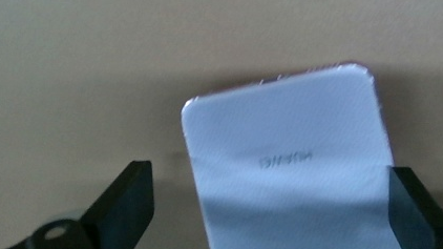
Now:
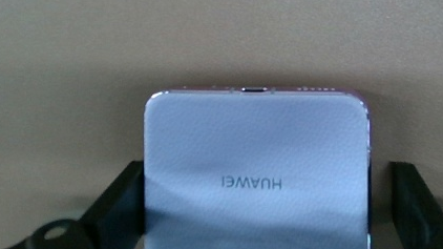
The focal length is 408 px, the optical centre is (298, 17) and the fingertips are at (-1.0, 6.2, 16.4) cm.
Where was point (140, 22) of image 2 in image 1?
[172, 30]
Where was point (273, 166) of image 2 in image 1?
[301, 140]
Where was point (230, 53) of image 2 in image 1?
[253, 48]
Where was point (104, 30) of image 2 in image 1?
[144, 41]
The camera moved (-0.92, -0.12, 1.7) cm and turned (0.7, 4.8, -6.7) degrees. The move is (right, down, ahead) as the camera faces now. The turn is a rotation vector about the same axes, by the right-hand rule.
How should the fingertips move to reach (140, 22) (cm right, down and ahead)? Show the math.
In image 1: (172, 30)
Lens distortion: small
With the camera's turn undone = (172, 30) rotated by (-0.7, -4.8, 6.7) degrees = (133, 18)
Parallax in x = 133 - 140 = -7 px, too small to triangulate
Depth ≈ 14.7 cm
Right of the camera = (x - centre x) × depth / focal length = (140 - 298) × 14.7 / 408 = -5.7 cm
Down from the camera = (y - centre y) × depth / focal length = (22 - 17) × 14.7 / 408 = 0.2 cm
Offset = (right, down, depth) - fingertips = (-5.7, 0.2, 14.7) - (-1.0, 6.2, 16.4) = (-4.7, -6.0, -1.7) cm
Would closing now pinch that exact spot? no
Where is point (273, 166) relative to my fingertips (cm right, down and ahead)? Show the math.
In image 1: (301, 140)
Lens distortion: small
With the camera's turn undone = (301, 140) rotated by (-0.7, -4.8, 6.7) degrees = (252, 144)
Parallax in y = 144 - 166 = -22 px
Pixels from centre = 144 - 17 = 127 px
Depth = (focal length × move down - pixels from centre × move ahead) / parallax = (408 × (-0.12) - 127 × 1.7) / (-22) = (-48.96 - 215.9) / (-22) = -264.86 / (-22) = 12.0 cm
Right of the camera = (x - centre x) × depth / focal length = (273 - 298) × 12.0 / 408 = -0.7 cm
Down from the camera = (y - centre y) × depth / focal length = (166 - 17) × 12.0 / 408 = 4.4 cm
Offset = (right, down, depth) - fingertips = (-0.7, 4.4, 12.0) - (-1.0, 6.2, 16.4) = (0.3, -1.8, -4.4) cm
Would closing now pinch that exact spot? no
